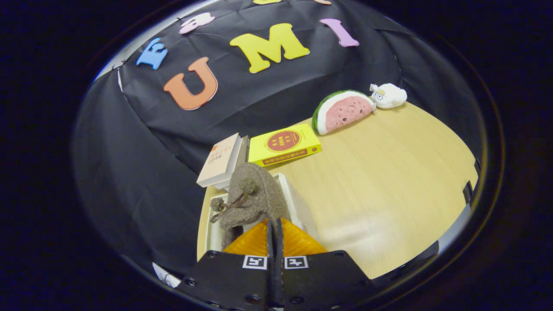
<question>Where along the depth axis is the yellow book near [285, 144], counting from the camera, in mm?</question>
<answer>Looks like 512 mm.</answer>
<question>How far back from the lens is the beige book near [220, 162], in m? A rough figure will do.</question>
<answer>About 0.51 m from the camera.</answer>
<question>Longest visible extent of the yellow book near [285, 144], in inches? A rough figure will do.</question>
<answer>I make the yellow book near [285, 144] about 10 in.</answer>
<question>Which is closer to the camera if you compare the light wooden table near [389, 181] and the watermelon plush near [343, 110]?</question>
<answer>The nearer one is the light wooden table.</answer>
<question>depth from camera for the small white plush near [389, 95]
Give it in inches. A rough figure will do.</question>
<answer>The small white plush near [389, 95] sits about 17 in away.</answer>
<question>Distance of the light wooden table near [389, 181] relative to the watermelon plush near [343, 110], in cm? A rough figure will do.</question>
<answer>The distance is about 34 cm.</answer>
